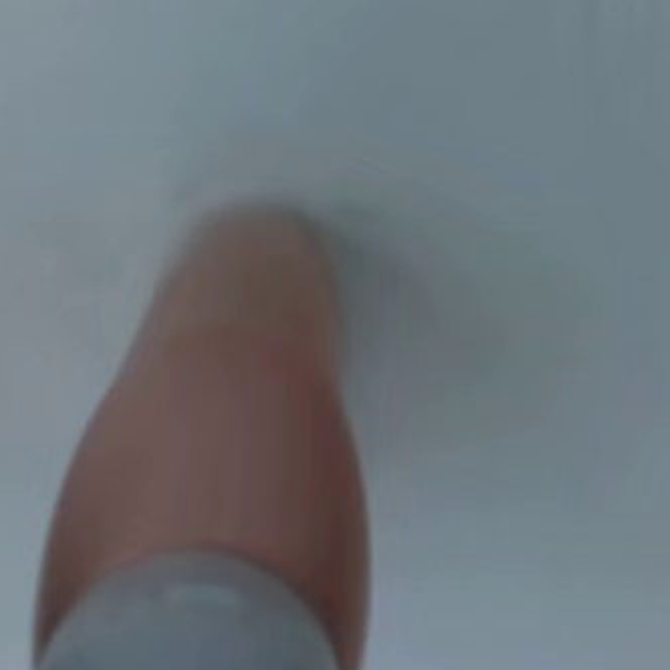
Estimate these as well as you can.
Tell the distance of the fingers tips to the bottle seen at (x=204, y=576). (in m) 0.017
